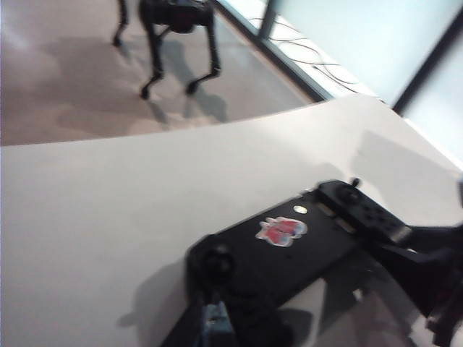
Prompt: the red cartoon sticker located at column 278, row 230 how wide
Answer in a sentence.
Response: The estimated width of the red cartoon sticker located at column 278, row 230 is 4.1 cm.

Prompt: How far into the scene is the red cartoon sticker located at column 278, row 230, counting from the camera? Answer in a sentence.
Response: The camera's distance to the red cartoon sticker located at column 278, row 230 comes out to 32.3 cm.

